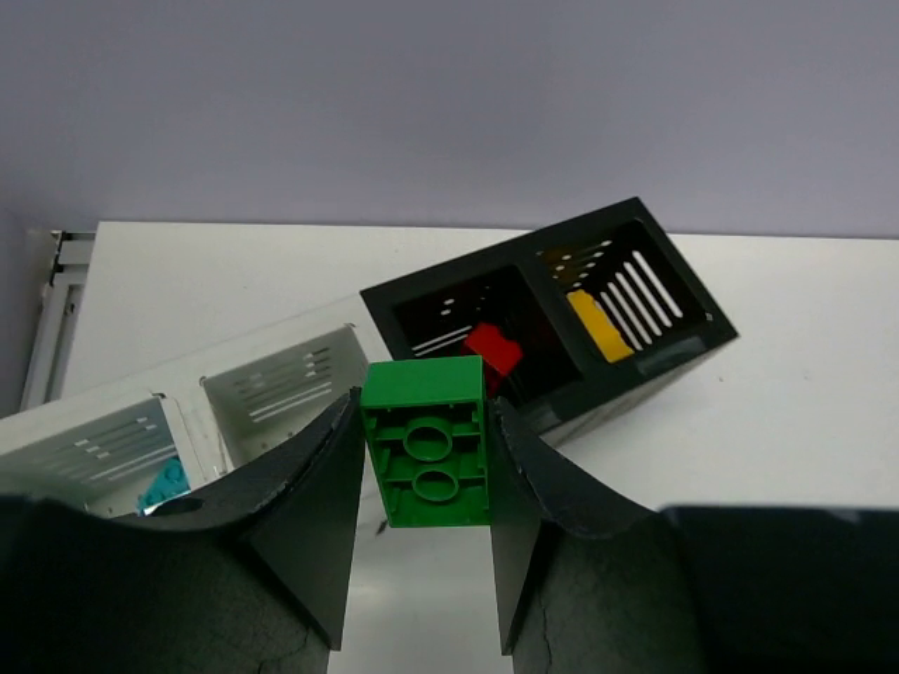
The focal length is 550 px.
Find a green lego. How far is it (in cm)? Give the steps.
Location: (423, 406)
Edge pixels: (421, 359), (427, 525)
Span in the image = sqrt((427 - 421)**2 + (525 - 359)**2) = 166 px
Physical span ~ 4.8 cm
Depth = focal length * physical span / span in the image = 550 * 4.8 / 166 = 15.9 cm
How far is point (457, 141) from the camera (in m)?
0.388
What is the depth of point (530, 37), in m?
0.319
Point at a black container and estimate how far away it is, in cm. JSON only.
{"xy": [613, 253], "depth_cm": 36.5}
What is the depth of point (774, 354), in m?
0.469
